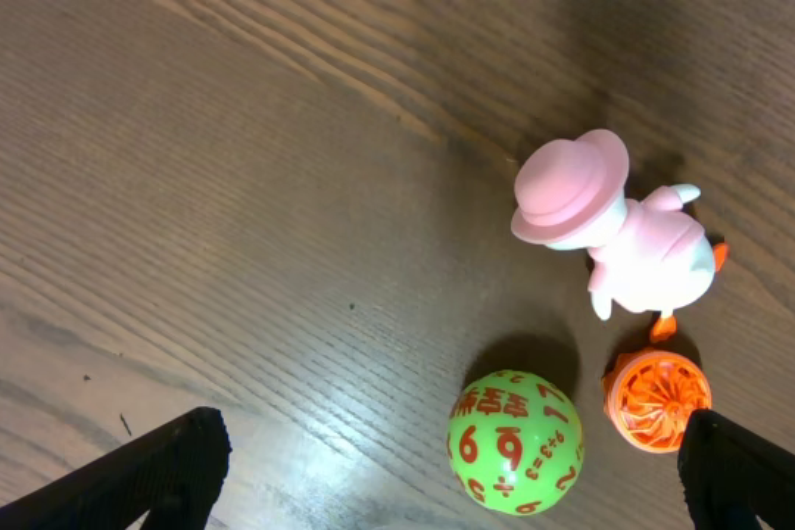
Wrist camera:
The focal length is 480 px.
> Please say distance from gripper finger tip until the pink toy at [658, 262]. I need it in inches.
Approximately 6.5 inches.
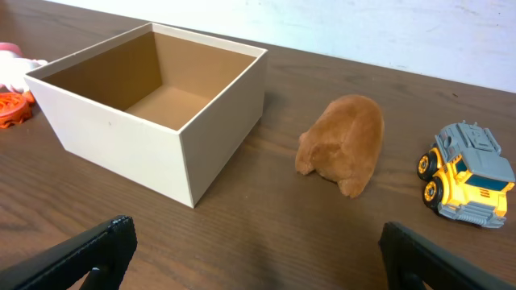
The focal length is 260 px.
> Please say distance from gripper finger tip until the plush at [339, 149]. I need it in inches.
Approximately 7.6 inches.
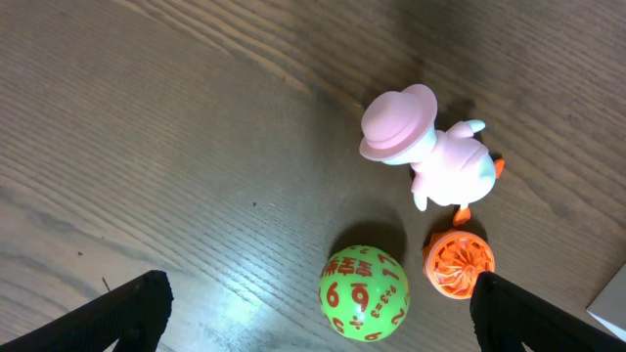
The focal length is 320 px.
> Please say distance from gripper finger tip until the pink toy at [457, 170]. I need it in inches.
Approximately 6.5 inches.
